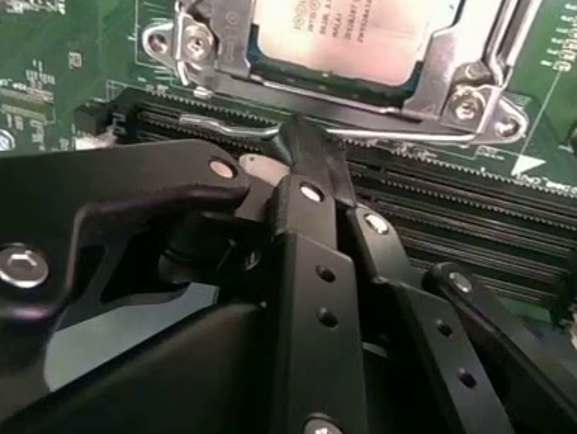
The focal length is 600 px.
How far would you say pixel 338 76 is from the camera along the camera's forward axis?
150mm

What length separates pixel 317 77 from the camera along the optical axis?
152 millimetres

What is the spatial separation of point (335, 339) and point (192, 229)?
0.122ft

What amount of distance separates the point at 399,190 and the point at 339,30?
51 millimetres

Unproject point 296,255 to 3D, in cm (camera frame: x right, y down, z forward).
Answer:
(0.1, 0.6, 9.6)

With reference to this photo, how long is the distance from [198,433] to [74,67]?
13.3 cm

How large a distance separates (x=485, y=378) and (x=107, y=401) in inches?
2.17

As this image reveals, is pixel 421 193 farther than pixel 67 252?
Yes

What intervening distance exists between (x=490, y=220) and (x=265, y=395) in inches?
4.68

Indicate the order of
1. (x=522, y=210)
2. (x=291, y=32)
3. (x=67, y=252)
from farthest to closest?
(x=522, y=210) → (x=291, y=32) → (x=67, y=252)

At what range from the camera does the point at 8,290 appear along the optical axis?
6.7cm

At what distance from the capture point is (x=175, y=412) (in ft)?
0.227

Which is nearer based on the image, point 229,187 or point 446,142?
point 229,187

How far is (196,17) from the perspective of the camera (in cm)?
14.7

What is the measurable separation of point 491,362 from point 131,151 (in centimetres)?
7.4

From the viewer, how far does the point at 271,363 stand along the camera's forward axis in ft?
0.245

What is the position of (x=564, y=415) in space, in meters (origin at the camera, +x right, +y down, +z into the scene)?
(0.044, 0.032, 0.099)

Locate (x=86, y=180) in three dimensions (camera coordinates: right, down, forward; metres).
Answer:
(-0.031, -0.006, 0.089)

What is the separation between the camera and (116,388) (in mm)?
68

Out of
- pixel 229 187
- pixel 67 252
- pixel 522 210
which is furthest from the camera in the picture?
pixel 522 210

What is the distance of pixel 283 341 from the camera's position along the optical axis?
7.7cm

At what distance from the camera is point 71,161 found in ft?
0.298
